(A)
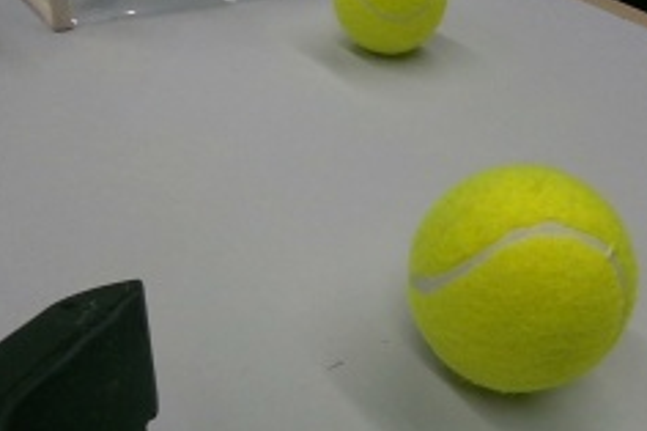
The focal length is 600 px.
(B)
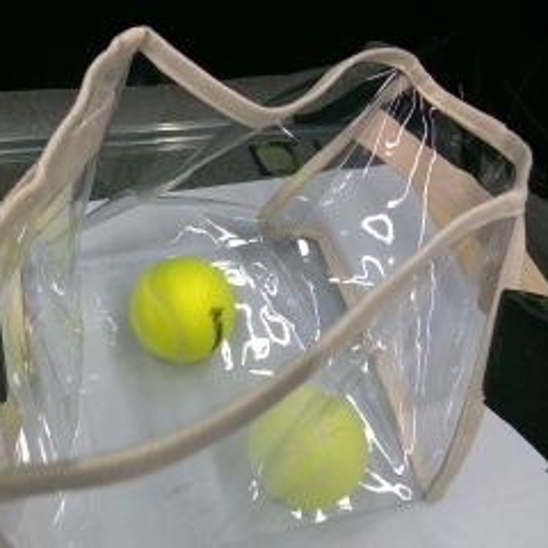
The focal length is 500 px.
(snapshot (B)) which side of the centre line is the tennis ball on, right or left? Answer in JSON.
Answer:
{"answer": "left"}
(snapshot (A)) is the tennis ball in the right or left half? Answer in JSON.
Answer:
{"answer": "right"}
